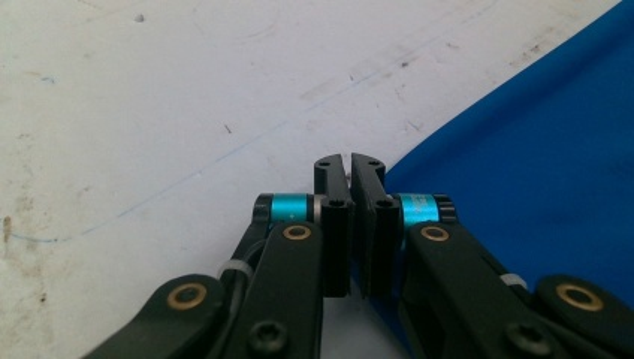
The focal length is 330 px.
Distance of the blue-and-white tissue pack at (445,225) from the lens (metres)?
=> I can't see the blue-and-white tissue pack here.
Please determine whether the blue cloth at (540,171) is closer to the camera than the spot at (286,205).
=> no
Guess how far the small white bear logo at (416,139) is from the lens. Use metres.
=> I can't find the small white bear logo in this picture.
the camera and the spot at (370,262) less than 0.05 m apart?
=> no
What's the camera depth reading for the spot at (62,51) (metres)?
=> Roughly 0.171 m from the viewpoint.
